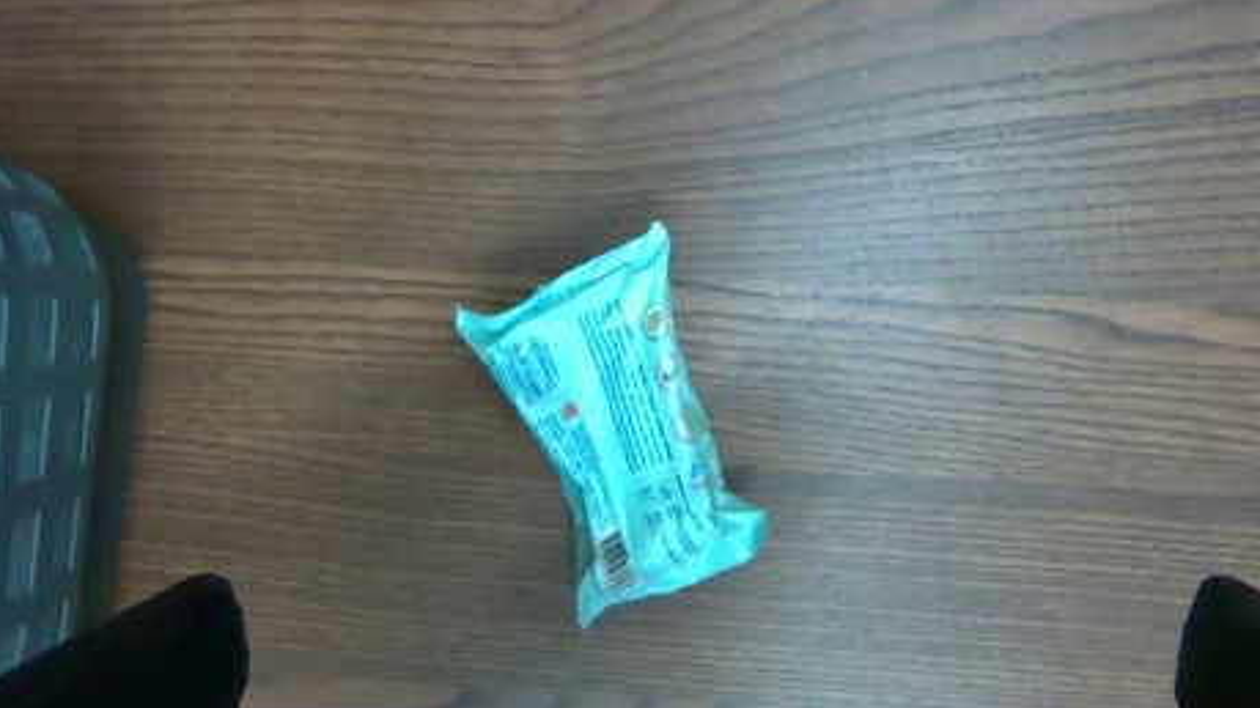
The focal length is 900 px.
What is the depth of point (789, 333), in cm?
34.4
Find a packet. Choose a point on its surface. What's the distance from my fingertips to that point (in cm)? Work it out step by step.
Where the fingertips would meet: pixel (687, 628), depth ≈ 9.5 cm
Packet: pixel (577, 352), depth ≈ 31.6 cm
Forward = object depth - fingertip depth = 31.6 - 9.5 = 22.1 cm
Right of the fingertips ≈ -4.1 cm
Down from the fingertips ≈ -2.0 cm
Straight-line distance = √(forward² + right² + down²) = √(22.1² + (-4.1)² + (-2.0)²) = 22.6 cm
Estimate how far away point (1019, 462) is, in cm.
34.3
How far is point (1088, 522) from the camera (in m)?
0.342
